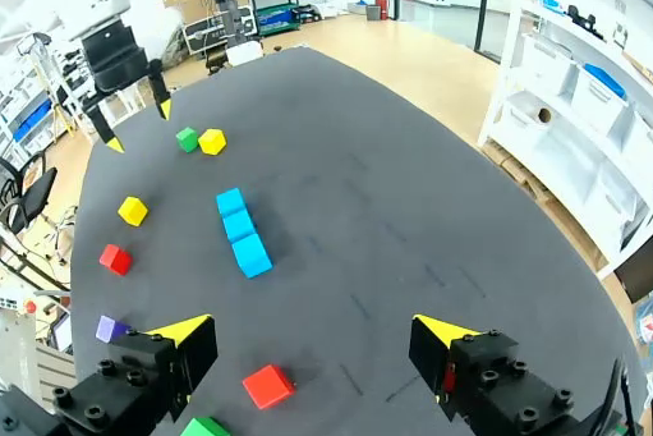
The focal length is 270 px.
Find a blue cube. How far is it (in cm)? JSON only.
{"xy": [251, 253], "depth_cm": 26.5}
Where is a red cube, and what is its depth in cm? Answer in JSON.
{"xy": [267, 386], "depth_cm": 19.0}
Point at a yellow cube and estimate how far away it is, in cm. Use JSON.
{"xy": [214, 141], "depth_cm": 39.4}
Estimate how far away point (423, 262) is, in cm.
27.6
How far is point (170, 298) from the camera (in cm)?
27.2
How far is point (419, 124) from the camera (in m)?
0.41
